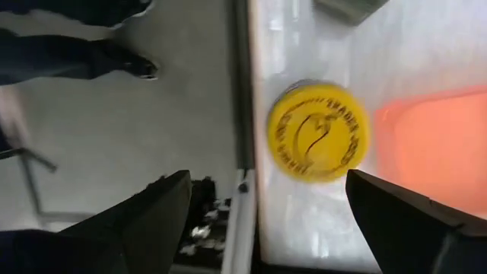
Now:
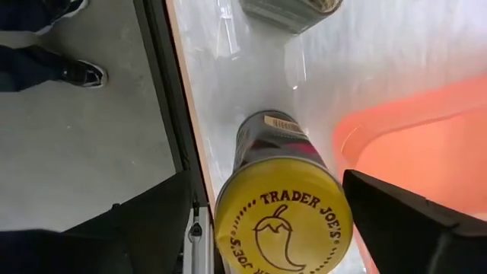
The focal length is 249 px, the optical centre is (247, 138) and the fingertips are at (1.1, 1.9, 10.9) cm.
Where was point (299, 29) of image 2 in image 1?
[357, 21]
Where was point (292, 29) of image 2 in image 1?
[351, 19]
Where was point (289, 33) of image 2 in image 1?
[347, 26]
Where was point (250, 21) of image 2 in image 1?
[315, 14]
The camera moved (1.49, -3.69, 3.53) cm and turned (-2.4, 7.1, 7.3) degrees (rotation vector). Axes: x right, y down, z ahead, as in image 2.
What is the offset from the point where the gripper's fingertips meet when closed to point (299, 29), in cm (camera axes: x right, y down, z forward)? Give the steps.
Match in image 1: (357, 21)
Lens distortion: small
Corrected for the turn = (357, 21) rotated by (2.4, -7.1, -7.3) degrees = (308, 2)
Shift in y = 2 - 29 = -27 px
Pixels from centre = 2 - 138 = -136 px
Depth = (focal length * move down - pixels from centre * move ahead) / shift = (249 * (-3.69) - (-136) * 3.53) / (-27) = (-918.81 - (-480.08)) / (-27) = -438.73 / (-27) = 16.2 cm
Right of the camera = (x - centre x) * depth / focal length = (299 - 247) * 16.2 / 249 = 3.4 cm
Down from the camera = (y - centre y) * depth / focal length = (29 - 138) * 16.2 / 249 = -7.1 cm
Offset = (right, down, depth) - fingertips = (3.4, -7.1, 16.2) - (1.1, 1.9, 10.9) = (2.3, -9.0, 5.3) cm
Would closing now pinch that exact spot? no
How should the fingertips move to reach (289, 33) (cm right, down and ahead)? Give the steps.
Match in image 1: (347, 26)
Lens distortion: small
Corrected for the turn = (347, 26) rotated by (2.4, -7.1, -7.3) degrees = (299, 8)
Shift in y = 8 - 33 = -25 px
Pixels from centre = 8 - 138 = -130 px
Depth = (focal length * move down - pixels from centre * move ahead) / shift = (249 * (-3.69) - (-130) * 3.53) / (-25) = (-918.81 - (-458.9)) / (-25) = -459.91 / (-25) = 18.4 cm
Right of the camera = (x - centre x) * depth / focal length = (289 - 247) * 18.4 / 249 = 3.1 cm
Down from the camera = (y - centre y) * depth / focal length = (33 - 138) * 18.4 / 249 = -7.8 cm
Offset = (right, down, depth) - fingertips = (3.1, -7.8, 18.4) - (1.1, 1.9, 10.9) = (2.0, -9.7, 7.5) cm
Would closing now pinch that exact spot? no
